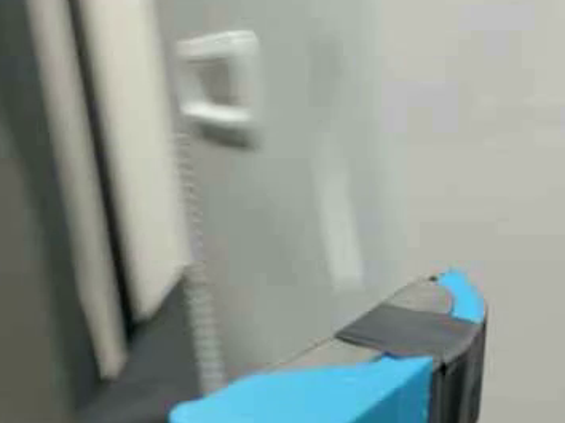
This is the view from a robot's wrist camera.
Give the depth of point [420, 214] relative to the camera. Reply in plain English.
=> Approximately 25.5 centimetres.
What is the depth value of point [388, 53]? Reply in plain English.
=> Approximately 24.2 centimetres.
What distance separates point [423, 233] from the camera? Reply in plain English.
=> About 25.6 centimetres from the camera.
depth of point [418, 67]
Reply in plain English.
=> Roughly 24.3 centimetres from the viewpoint.
